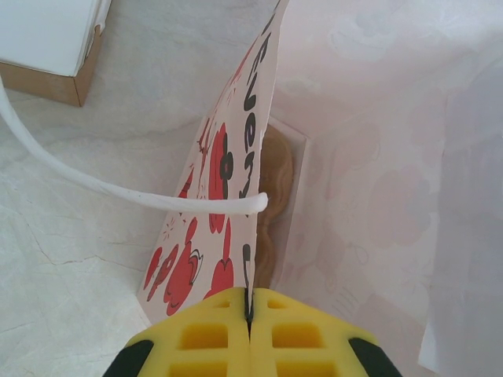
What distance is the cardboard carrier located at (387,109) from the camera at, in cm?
25.1
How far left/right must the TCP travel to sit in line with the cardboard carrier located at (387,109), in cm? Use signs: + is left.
-11.4
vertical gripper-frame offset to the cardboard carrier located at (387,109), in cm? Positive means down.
-2.1
